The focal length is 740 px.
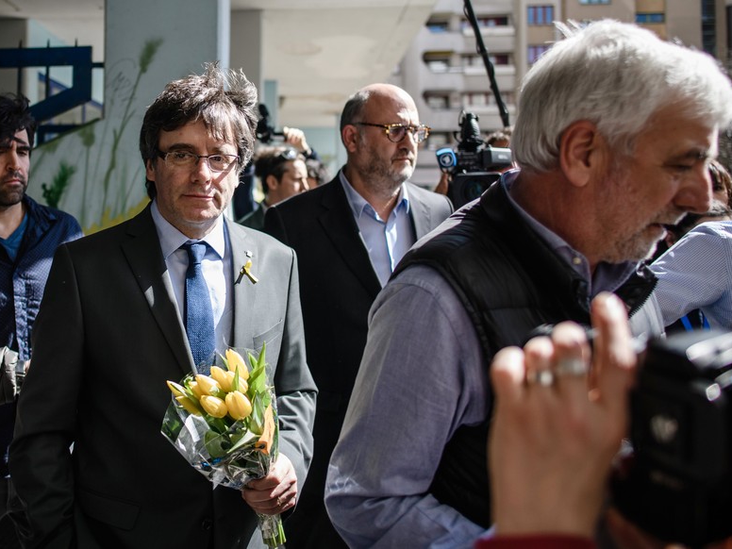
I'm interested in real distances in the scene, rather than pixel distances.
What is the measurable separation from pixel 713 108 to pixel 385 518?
1.02 meters

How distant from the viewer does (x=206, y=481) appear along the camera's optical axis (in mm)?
2258

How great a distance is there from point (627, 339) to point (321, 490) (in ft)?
9.03

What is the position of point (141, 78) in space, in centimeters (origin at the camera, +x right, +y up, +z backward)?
(-154, 135, -508)

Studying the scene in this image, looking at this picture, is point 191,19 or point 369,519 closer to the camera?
point 369,519

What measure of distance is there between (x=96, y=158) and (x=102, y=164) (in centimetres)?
7

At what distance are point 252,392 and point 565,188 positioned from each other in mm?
1022

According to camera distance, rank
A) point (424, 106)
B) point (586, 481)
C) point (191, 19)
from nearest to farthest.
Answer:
point (586, 481), point (191, 19), point (424, 106)

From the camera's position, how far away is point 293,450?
2390 mm

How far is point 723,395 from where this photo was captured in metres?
0.76

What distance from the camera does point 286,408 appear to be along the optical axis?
252 centimetres

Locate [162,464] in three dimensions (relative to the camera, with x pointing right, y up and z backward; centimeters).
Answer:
(-61, -57, -223)

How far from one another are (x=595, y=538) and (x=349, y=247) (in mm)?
2781

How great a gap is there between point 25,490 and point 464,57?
214ft

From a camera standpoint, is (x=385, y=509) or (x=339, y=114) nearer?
(x=385, y=509)

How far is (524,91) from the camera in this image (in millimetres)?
1603

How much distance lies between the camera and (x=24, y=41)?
7.75 meters

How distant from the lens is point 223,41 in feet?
16.9

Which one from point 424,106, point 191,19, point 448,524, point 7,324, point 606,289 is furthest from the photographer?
point 424,106

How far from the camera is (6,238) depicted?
3157 mm

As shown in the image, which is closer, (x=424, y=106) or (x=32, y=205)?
(x=32, y=205)

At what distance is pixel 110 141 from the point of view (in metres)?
5.16

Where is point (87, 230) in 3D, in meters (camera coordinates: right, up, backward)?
(-1.96, 0.31, -5.21)
